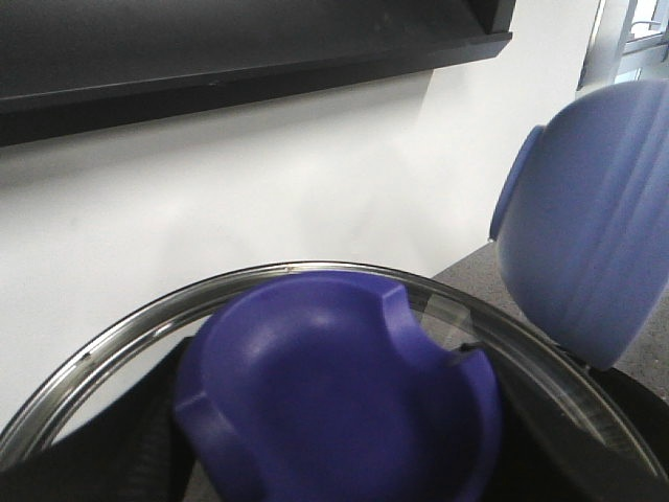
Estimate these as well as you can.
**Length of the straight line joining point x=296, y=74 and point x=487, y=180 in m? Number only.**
0.455

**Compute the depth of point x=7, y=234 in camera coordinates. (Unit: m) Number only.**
0.295

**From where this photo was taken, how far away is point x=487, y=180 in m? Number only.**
0.717

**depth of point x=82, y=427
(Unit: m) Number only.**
0.075

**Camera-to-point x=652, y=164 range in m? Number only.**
0.202

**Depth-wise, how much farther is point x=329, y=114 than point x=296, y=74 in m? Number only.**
0.126

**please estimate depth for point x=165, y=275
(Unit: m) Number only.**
0.385

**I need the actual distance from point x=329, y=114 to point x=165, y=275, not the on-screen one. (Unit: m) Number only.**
0.195

